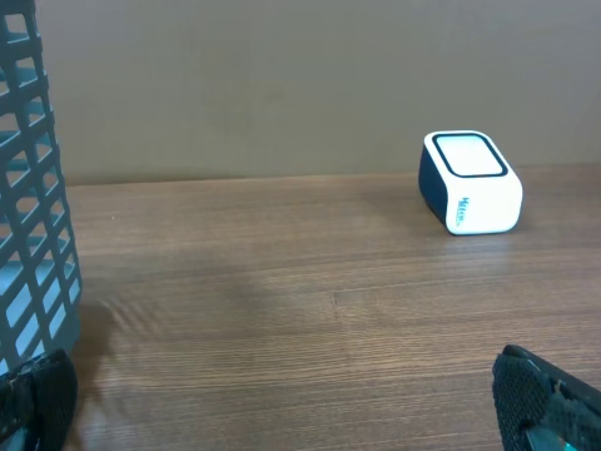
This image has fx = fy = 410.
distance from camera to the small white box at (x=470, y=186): 45 cm
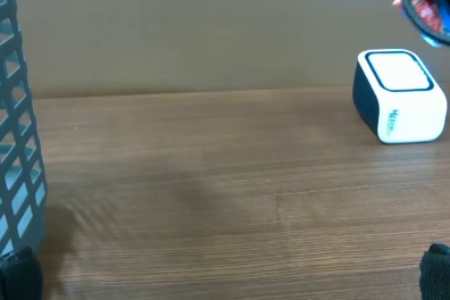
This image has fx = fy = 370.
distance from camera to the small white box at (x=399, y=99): 45 cm
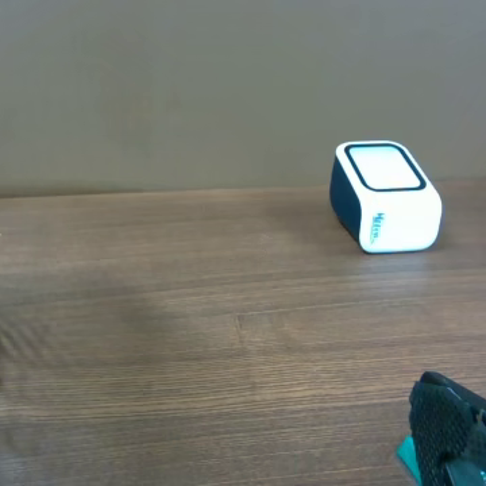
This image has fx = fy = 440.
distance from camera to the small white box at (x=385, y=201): 45 cm
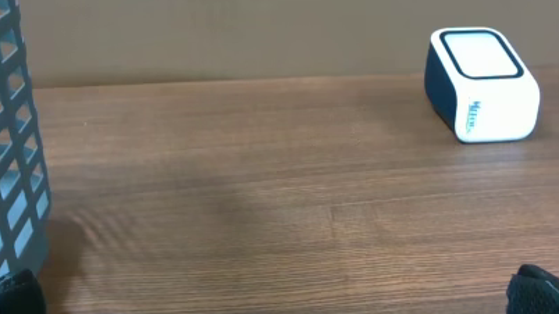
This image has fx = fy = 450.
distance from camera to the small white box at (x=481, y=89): 45 cm
